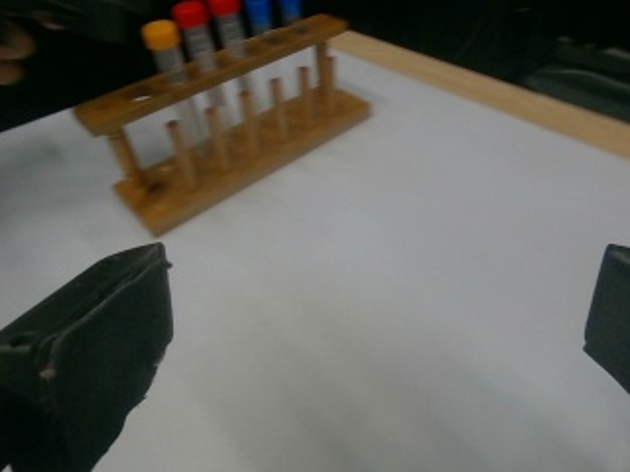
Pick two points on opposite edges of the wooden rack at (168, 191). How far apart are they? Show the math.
Actual size ≈ 20.5 cm
Edge pixels: (122, 169), (330, 57)
Size in pixels = √((330 − 122)² + (169 − 57)²) = 236 px
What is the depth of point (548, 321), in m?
0.259
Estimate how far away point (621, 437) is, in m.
0.212
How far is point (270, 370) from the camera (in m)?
0.244
